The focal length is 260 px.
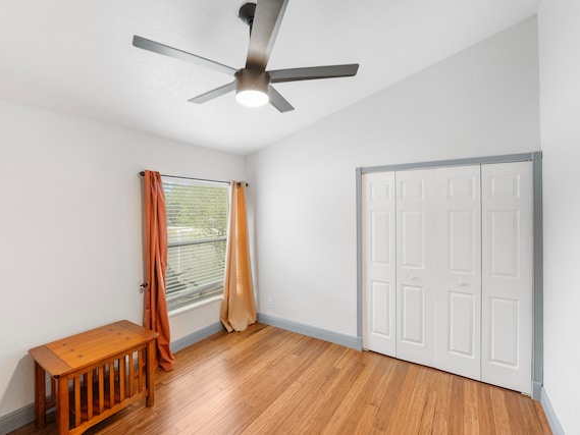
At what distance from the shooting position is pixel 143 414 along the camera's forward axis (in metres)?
1.99

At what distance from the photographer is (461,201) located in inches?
92.5

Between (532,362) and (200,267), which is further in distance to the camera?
(200,267)

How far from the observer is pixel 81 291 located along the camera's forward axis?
7.17 feet

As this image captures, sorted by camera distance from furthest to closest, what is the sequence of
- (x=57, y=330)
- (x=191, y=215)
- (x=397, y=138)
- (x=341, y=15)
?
(x=191, y=215) → (x=397, y=138) → (x=57, y=330) → (x=341, y=15)

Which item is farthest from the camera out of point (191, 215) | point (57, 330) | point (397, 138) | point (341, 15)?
point (191, 215)

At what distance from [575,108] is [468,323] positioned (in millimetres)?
1803

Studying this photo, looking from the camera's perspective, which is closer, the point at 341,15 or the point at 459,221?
the point at 341,15

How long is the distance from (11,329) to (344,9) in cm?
311

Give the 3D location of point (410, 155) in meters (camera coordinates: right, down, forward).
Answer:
(1.18, -0.61, 2.57)

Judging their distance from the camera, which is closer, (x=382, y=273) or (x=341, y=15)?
(x=341, y=15)

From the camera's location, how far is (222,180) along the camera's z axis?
134 inches

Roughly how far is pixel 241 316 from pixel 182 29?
3.08 meters

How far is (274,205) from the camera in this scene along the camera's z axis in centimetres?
351

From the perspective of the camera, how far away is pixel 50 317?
2.02m

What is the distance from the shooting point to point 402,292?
2.66 m

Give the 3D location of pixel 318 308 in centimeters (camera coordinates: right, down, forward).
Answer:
(35, 110, 317)

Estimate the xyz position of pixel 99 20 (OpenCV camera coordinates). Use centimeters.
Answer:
(-100, -103, 139)

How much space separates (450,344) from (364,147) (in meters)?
2.09

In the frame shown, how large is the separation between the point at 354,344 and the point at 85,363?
2401 mm

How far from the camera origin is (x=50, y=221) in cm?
202

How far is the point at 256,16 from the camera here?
1056 mm

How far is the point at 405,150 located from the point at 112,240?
2.89m
